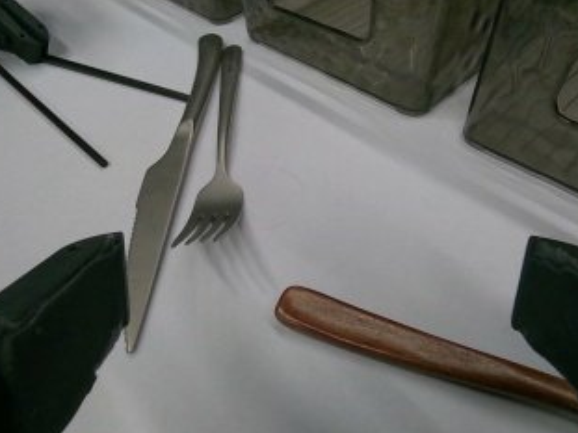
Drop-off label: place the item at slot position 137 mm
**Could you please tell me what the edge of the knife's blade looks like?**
Part of the knife's edge is serrated, with small teeth along it.

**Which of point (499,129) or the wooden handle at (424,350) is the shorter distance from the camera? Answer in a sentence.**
Of point (499,129) and the wooden handle at (424,350), nearest the camera position is the wooden handle at (424,350).

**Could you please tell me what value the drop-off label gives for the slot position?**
The label gives the slot position as 137 mm.

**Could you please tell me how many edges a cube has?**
A cube has 12 edges.

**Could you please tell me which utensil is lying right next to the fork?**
The knife is lying right next to the fork.

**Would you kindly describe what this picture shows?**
A metal knife and fork lie on a white surface with a brown wooden handle, some smoky see-through containers and thin black rods, while two dark gripper fingers show at the sides.

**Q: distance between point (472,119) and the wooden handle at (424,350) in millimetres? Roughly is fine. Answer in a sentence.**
A straight line from point (472,119) to the wooden handle at (424,350) would be 116 millimetres long.

